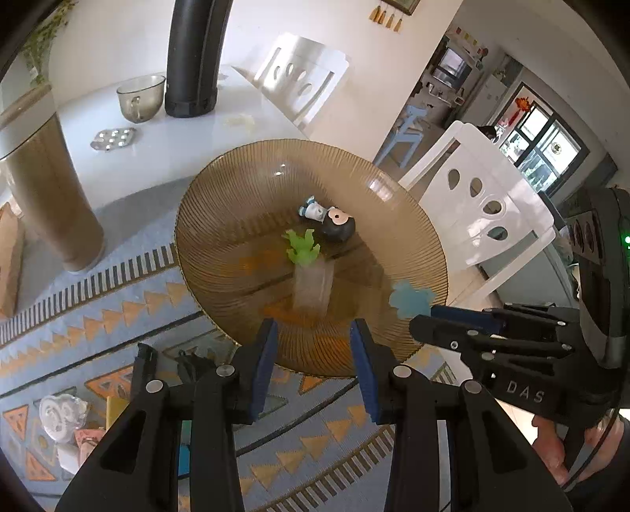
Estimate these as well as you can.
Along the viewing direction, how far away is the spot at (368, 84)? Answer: 100 cm
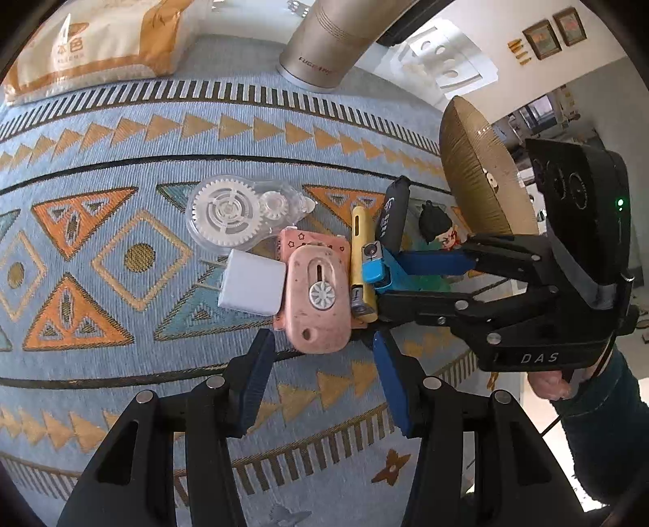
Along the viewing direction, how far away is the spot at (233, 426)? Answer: 6 cm
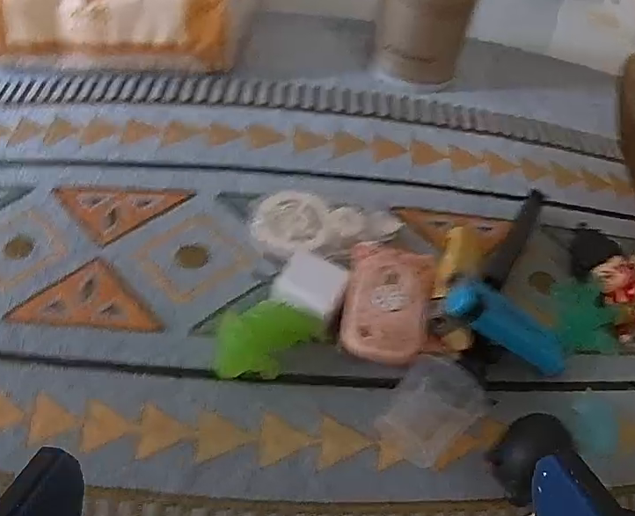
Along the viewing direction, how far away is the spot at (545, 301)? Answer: 29 cm
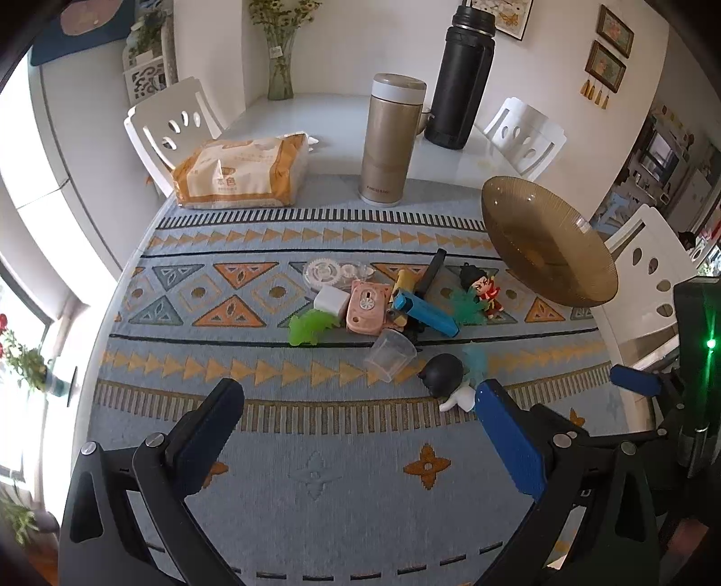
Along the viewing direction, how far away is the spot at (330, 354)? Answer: 27 cm
